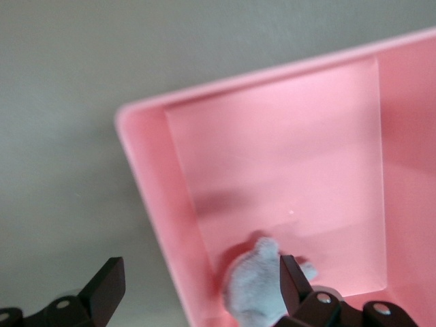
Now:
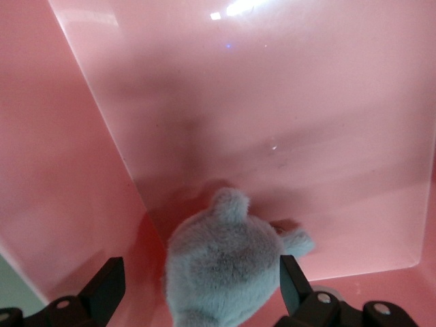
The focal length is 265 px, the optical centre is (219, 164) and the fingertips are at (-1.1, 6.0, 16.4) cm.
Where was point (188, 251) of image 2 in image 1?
[245, 276]
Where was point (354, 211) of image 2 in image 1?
[341, 251]
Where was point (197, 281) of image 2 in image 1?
[253, 293]
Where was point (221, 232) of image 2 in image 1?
[264, 264]
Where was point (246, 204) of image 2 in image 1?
[277, 247]
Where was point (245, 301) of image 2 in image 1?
[280, 305]
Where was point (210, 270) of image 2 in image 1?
[260, 286]
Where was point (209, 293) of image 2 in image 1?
[261, 299]
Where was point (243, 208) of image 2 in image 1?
[276, 250]
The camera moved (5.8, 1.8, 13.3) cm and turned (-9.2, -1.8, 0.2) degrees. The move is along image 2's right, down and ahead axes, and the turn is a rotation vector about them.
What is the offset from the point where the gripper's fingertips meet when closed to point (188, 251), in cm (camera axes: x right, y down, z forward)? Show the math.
Same point in image 1: (245, 276)
Lens distortion: small
With the camera's turn undone = (245, 276) rotated by (9.2, 1.8, -0.2) degrees = (252, 229)
Shift in x = 252 - 188 = 64 px
Pixels from centre = 252 - 219 = 33 px
Depth = (focal length * move right - pixels from centre * move ahead) / shift = (265 * 5.8 - 33 * 13.3) / 64 = (1537 - 438.9) / 64 = 1098.1 / 64 = 17.2 cm
Right of the camera = (x - centre x) * depth / focal length = (188 - 219) * 17.2 / 265 = -2.0 cm
Down from the camera = (y - centre y) * depth / focal length = (251 - 164) * 17.2 / 265 = 5.6 cm
Offset = (right, down, depth) - fingertips = (-2.0, 5.6, 17.2) - (-1.1, 6.0, 16.4) = (-0.9, -0.4, 0.8) cm
Would closing now pinch that exact spot? maybe
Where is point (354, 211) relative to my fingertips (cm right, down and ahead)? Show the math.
Same point in image 1: (341, 251)
Lens distortion: small
With the camera's turn undone = (341, 251) rotated by (9.2, 1.8, -0.2) degrees = (347, 206)
Shift in x = 347 - 354 = -7 px, too small to triangulate
Estimated depth ≈ 20.9 cm
Right of the camera ≈ 10.8 cm
Down from the camera ≈ 3.7 cm
Offset = (right, down, depth) - fingertips = (10.8, 3.7, 20.9) - (-1.1, 6.0, 16.4) = (11.9, -2.3, 4.5) cm
Would closing now pinch that exact spot? no
